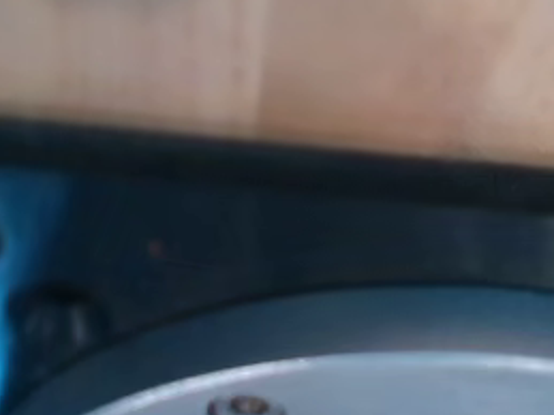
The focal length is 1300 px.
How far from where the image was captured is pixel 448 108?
0.13 metres

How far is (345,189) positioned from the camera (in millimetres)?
133

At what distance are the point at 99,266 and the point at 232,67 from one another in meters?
0.03

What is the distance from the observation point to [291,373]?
5.37 inches

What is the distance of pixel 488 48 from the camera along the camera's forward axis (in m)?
0.12

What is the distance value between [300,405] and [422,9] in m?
0.05

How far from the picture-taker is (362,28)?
0.398 ft

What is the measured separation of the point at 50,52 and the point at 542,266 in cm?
5.6

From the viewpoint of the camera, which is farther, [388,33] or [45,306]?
[45,306]

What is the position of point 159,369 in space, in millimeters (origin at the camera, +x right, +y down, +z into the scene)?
(-12, 17, 139)

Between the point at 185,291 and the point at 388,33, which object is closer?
the point at 388,33

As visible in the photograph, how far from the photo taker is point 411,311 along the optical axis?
5.22 inches

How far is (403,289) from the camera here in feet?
0.44

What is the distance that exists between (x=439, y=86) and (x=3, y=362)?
6.6 centimetres

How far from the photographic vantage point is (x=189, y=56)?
0.12 m

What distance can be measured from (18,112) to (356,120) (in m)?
0.03

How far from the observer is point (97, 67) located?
0.13m

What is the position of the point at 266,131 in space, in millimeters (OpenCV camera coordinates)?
(-1, -8, 133)

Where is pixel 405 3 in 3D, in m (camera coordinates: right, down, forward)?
(0.012, -0.019, 0.118)
